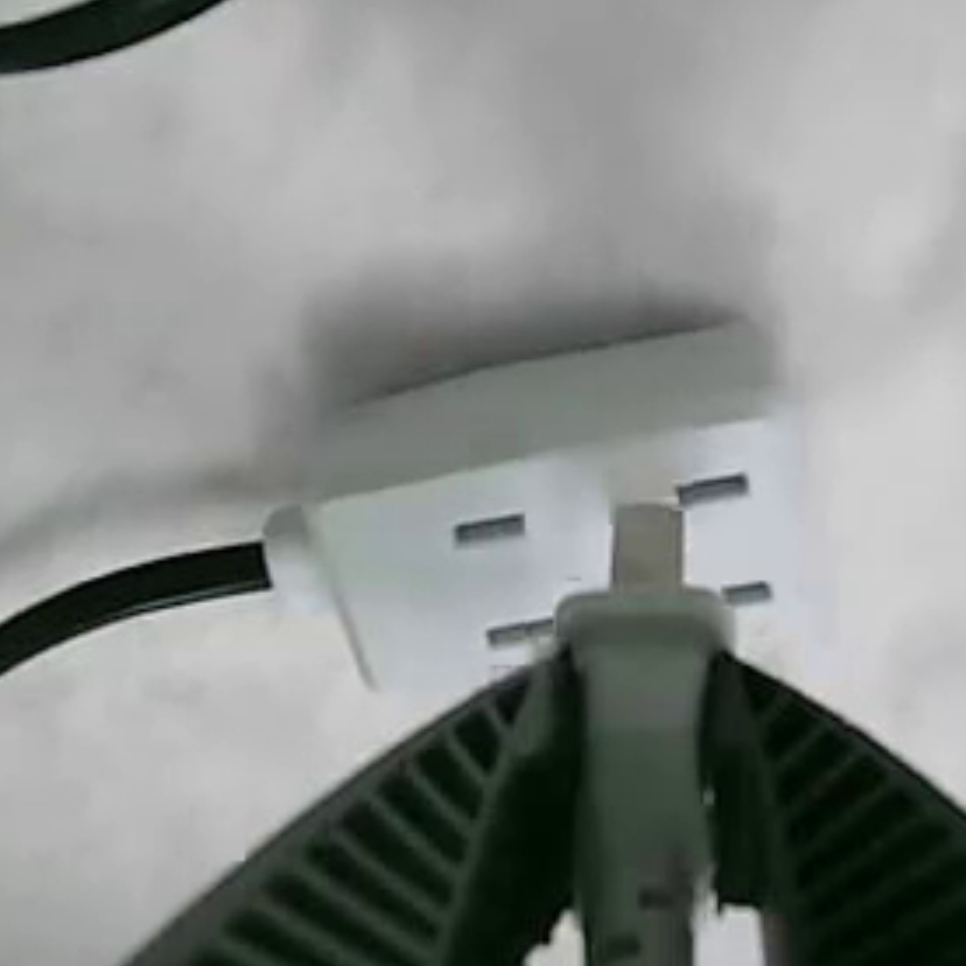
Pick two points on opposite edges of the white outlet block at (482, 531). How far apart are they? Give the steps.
Physical span ≈ 5.8 cm
Edges: (269, 557), (804, 494)
Span in the image = √((804 - 269)² + (557 - 494)²) = 539 px
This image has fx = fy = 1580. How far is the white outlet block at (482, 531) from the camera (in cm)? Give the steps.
Distance = focal length × physical span / span in the image = 1580 × 5.8 / 539 = 17.0 cm
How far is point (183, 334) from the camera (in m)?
0.165
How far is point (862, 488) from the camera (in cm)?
17.2
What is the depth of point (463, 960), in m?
0.096
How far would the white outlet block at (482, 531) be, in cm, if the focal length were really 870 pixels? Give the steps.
Distance = focal length × physical span / span in the image = 870 × 5.8 / 539 = 9.4 cm
